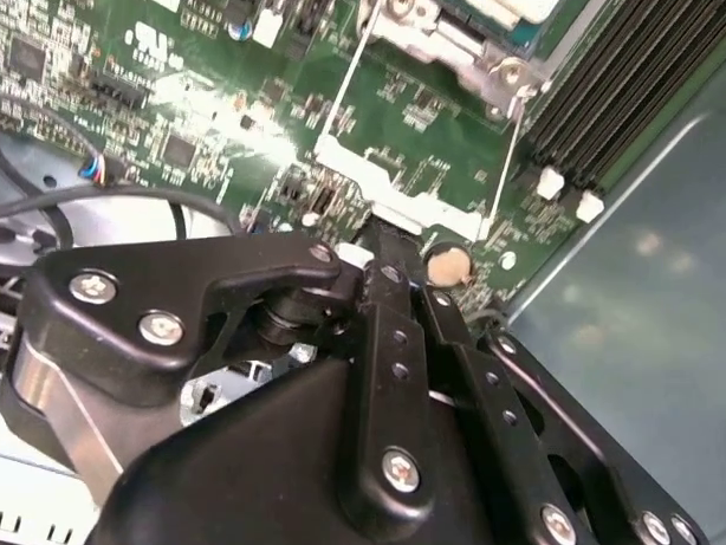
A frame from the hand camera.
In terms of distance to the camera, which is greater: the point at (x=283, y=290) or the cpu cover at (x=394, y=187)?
The cpu cover at (x=394, y=187).

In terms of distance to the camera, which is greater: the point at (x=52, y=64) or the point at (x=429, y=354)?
The point at (x=52, y=64).

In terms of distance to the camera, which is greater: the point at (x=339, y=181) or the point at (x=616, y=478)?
The point at (x=339, y=181).

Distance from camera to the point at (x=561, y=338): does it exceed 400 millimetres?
No.

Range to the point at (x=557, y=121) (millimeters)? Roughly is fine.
Approximately 177 millimetres.

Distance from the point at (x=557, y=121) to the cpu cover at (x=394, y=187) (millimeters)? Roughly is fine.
Approximately 67 millimetres.

